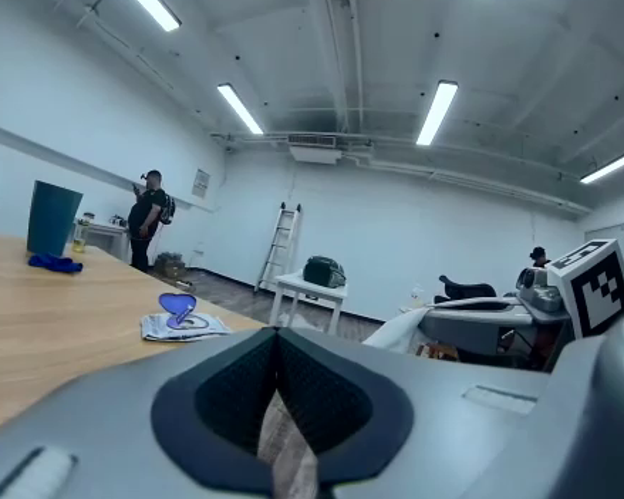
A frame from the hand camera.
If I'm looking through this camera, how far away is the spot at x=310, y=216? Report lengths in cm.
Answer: 410.5 cm
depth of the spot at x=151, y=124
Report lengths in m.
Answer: 2.416 m
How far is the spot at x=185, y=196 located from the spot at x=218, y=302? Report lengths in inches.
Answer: 87.6 in
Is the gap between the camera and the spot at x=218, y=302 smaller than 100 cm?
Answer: no
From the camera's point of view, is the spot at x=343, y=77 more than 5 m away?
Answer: no
